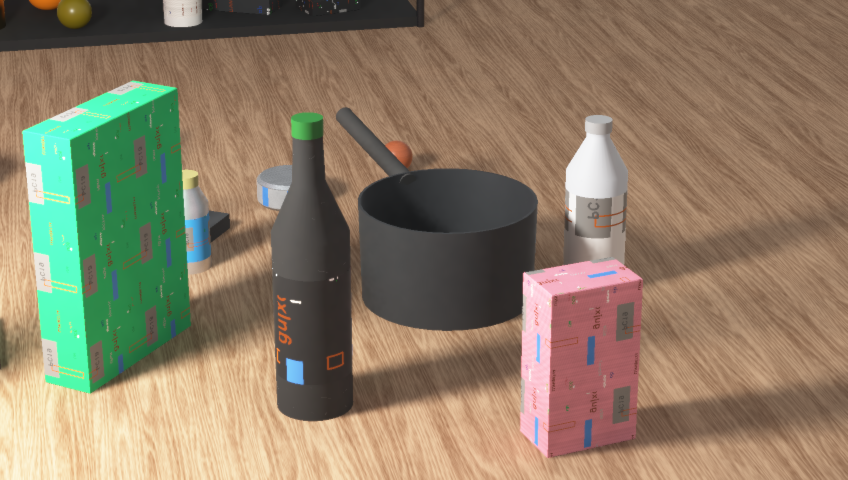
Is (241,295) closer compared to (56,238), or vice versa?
(56,238)

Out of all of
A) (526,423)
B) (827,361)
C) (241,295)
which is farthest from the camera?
(241,295)

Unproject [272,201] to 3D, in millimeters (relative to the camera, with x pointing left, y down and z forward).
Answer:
(191, -49, 2297)

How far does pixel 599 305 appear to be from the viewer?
1678 mm

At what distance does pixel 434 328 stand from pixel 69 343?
0.40 metres

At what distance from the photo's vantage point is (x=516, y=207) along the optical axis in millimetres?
2084

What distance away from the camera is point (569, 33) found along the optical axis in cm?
304.4

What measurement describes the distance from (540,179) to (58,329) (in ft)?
2.61

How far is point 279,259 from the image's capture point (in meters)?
1.74

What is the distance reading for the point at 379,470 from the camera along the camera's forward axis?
1.70 meters

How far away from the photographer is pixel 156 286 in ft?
6.28

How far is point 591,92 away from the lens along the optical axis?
2.75 meters

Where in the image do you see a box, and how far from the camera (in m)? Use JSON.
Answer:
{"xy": [580, 355], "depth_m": 1.690}

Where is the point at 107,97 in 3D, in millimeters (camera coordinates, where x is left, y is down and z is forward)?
(322, -145, 1856)

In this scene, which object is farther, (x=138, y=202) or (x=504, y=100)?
(x=504, y=100)

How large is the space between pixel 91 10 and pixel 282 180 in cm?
84.6

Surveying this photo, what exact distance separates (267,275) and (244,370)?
24.5 centimetres

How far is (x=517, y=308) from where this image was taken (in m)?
2.01
